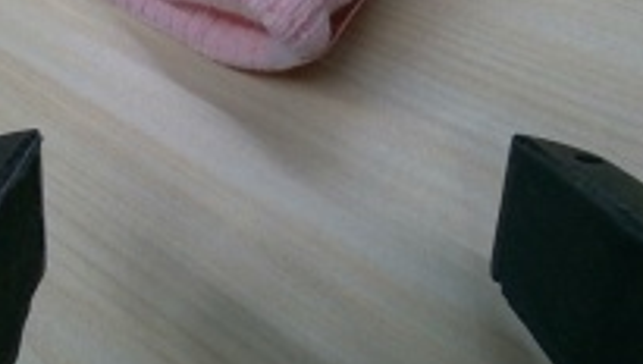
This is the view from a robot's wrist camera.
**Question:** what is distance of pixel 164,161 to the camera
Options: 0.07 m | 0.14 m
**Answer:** 0.14 m

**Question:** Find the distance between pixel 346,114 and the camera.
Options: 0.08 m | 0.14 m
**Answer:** 0.14 m

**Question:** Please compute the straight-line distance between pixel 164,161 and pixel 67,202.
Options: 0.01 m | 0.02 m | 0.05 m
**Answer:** 0.02 m

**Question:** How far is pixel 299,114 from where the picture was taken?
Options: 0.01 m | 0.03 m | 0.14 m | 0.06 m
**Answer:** 0.14 m

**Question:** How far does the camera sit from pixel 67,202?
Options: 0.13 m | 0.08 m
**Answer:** 0.13 m

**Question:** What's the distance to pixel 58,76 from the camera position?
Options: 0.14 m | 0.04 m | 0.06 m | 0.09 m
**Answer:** 0.14 m

